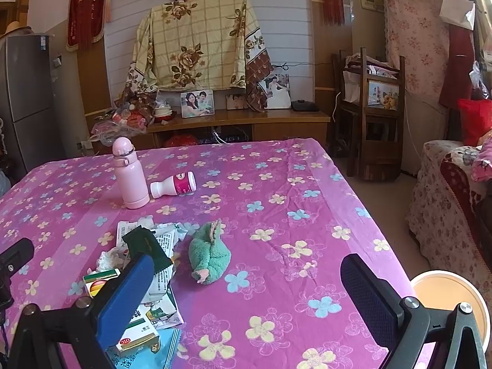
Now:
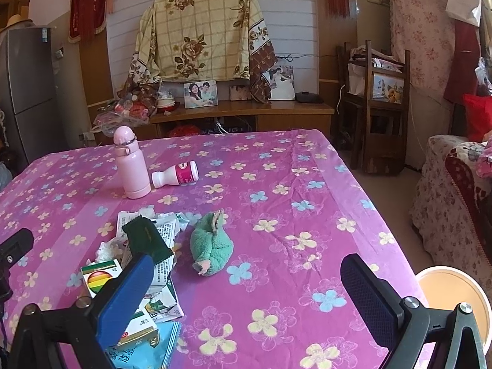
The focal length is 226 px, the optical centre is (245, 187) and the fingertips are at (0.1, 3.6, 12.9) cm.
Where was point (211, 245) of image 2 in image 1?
[209, 255]
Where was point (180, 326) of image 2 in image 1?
[180, 332]
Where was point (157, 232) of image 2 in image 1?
[157, 242]
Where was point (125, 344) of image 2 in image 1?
[127, 350]
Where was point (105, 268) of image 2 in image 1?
[107, 277]
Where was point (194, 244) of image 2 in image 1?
[193, 254]
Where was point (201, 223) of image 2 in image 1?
[199, 233]
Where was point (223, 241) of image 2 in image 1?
[221, 251]
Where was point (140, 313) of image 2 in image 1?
[142, 320]
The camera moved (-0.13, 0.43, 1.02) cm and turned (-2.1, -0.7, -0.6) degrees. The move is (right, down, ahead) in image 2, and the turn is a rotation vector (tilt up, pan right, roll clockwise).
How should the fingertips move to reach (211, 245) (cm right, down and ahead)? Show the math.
Same point in image 1: (209, 255)
Lens distortion: small
With the camera's turn undone = (209, 255) rotated by (2.1, 0.7, 0.6) degrees = (212, 246)
Shift in x = 212 - 211 = 1 px, too small to triangulate
Depth by eye ~ 29.7 cm
Right of the camera ~ -4.5 cm
Down from the camera ~ 7.8 cm
Offset = (right, down, depth) - fingertips = (-4.5, 7.8, 29.7) - (0.1, 3.6, 12.9) = (-4.6, 4.2, 16.8) cm
Is that point where the fingertips would close? no
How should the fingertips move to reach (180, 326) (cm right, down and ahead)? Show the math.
Same point in image 1: (180, 332)
Lens distortion: too large to triangulate
Depth by eye ~ 21.1 cm
Right of the camera ~ -7.3 cm
Down from the camera ~ 15.5 cm
Offset = (right, down, depth) - fingertips = (-7.3, 15.5, 21.1) - (0.1, 3.6, 12.9) = (-7.4, 11.9, 8.2) cm
Is that point where the fingertips would close? no
